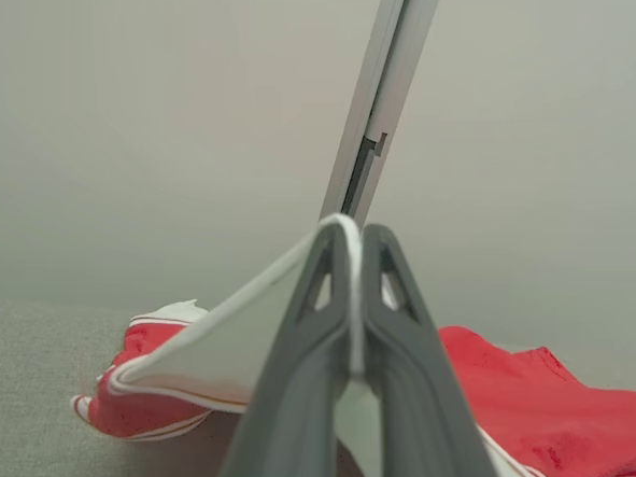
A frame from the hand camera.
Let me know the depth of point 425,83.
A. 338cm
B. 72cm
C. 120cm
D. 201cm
B. 72cm
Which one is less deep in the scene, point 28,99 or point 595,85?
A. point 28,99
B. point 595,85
A. point 28,99
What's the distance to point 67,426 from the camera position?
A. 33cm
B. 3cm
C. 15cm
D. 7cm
A. 33cm
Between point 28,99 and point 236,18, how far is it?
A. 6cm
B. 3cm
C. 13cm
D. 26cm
D. 26cm
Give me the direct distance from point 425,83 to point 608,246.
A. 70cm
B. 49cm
B. 49cm
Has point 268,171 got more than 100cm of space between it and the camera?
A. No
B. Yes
A. No
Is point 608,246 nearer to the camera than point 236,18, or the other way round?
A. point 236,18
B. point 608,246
A. point 236,18
